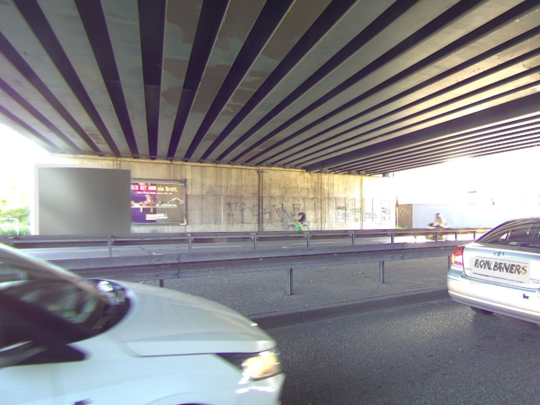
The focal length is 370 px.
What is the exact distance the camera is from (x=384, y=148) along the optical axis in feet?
72.6

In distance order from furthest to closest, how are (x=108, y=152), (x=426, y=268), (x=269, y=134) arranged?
(x=108, y=152), (x=269, y=134), (x=426, y=268)

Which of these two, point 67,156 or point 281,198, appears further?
point 281,198

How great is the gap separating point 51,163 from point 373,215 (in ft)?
79.5

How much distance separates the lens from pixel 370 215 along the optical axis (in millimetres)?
32362

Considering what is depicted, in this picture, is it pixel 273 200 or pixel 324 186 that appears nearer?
pixel 273 200

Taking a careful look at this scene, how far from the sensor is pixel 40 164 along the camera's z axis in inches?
870

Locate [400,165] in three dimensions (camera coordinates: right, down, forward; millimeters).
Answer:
(10944, -3020, 30023)

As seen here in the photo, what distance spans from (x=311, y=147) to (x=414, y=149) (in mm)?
6670

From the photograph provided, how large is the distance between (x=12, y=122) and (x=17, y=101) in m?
2.51

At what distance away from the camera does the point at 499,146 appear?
68.8 feet

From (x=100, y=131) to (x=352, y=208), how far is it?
19.8 meters

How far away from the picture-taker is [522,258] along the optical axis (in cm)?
392

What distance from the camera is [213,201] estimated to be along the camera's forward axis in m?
26.3

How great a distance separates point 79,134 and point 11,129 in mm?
2660

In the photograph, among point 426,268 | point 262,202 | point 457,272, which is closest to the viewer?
point 457,272

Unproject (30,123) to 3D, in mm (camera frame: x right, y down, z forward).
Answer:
(-10279, -3255, 17004)

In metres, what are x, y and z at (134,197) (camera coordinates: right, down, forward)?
(-8.46, -0.28, 24.10)

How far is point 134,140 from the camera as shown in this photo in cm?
2049

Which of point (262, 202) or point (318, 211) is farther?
point (318, 211)

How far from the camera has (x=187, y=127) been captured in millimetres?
17239

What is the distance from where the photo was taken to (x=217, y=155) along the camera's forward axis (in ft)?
89.5

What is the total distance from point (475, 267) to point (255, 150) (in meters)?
19.4
